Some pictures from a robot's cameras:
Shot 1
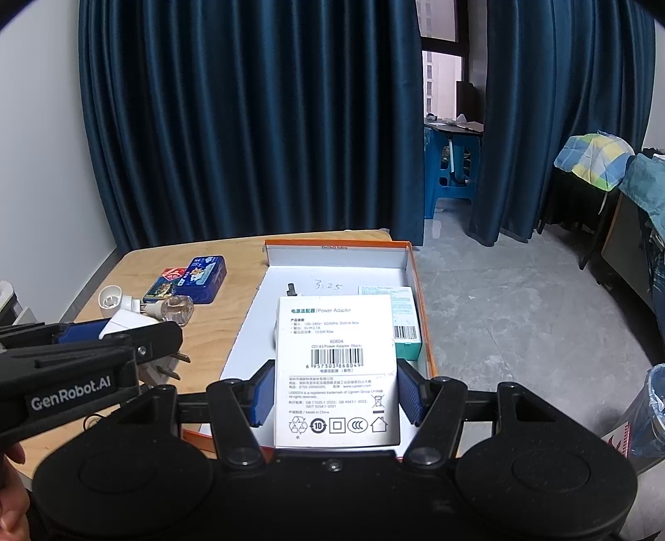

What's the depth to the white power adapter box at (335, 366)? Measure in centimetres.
12.7 cm.
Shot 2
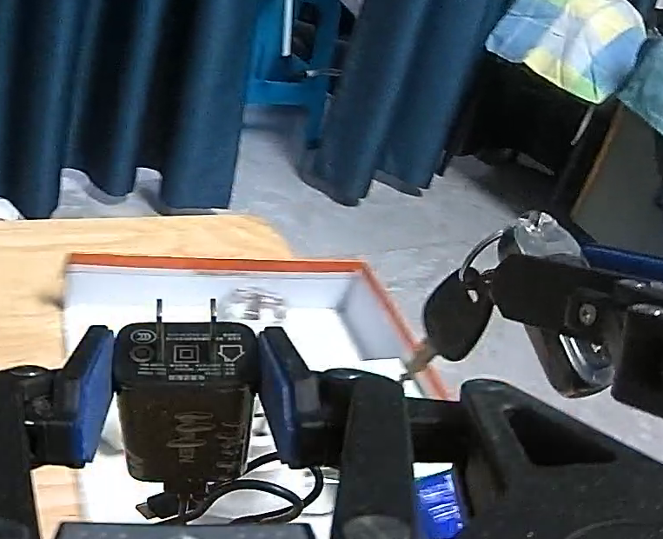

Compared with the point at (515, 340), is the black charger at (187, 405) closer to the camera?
Yes.
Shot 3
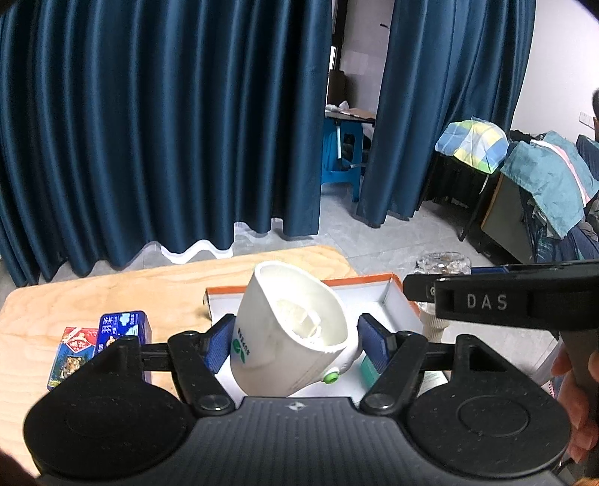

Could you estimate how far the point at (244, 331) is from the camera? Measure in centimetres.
11.1 cm.
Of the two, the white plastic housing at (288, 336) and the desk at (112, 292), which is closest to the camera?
The white plastic housing.
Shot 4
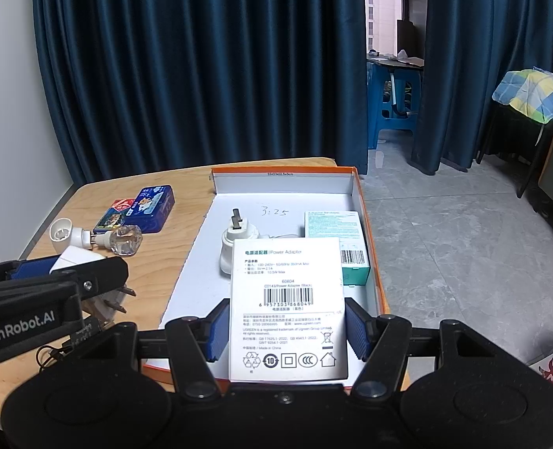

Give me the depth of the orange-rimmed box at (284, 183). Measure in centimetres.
44.2 cm.
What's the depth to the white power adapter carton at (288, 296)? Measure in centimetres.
12.5 cm.
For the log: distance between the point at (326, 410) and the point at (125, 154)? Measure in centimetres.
127.4 cm.
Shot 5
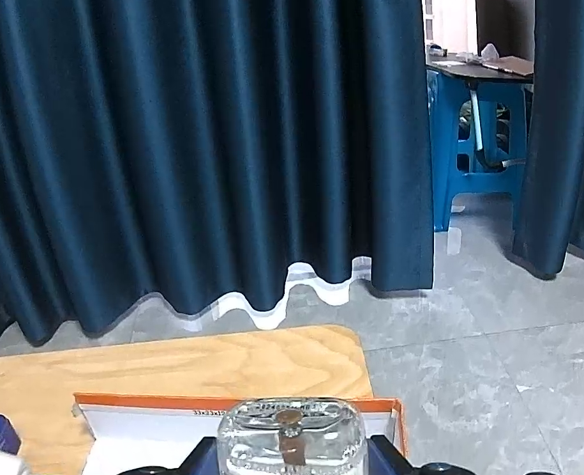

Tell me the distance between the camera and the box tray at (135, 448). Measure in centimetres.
29.7 cm.
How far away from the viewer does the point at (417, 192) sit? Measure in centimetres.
93.2 cm.
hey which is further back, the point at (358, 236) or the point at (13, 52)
The point at (358, 236).
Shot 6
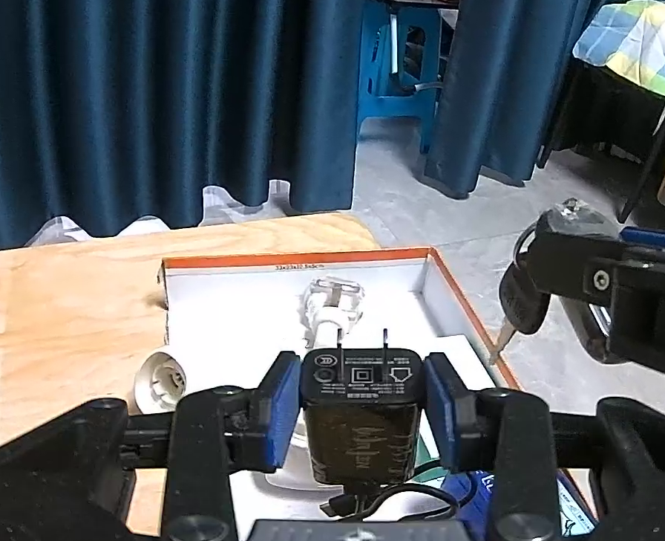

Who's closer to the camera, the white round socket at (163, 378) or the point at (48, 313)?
The white round socket at (163, 378).
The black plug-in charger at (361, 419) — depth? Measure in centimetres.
13.5 cm.
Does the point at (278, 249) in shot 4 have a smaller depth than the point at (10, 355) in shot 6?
Yes.
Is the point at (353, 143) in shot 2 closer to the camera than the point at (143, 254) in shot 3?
No.
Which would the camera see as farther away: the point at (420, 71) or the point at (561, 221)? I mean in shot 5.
The point at (561, 221).
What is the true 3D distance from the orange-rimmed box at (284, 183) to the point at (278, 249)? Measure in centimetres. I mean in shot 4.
31.5 cm.
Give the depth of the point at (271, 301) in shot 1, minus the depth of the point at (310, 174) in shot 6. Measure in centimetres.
-75.2 cm.
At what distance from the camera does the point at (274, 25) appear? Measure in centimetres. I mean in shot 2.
141.7 cm.
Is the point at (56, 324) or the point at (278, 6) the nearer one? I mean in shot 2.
The point at (56, 324).
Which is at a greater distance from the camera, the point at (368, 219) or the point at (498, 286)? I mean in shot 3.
The point at (368, 219).
